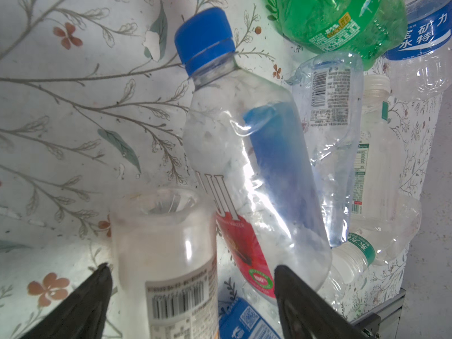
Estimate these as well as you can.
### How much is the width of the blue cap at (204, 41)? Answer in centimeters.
about 3.0 centimeters

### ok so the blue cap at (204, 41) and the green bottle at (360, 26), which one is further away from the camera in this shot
the green bottle

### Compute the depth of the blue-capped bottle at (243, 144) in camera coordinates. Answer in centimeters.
about 9.7 centimeters

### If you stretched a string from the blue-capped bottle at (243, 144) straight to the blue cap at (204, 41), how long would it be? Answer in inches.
about 2.1 inches

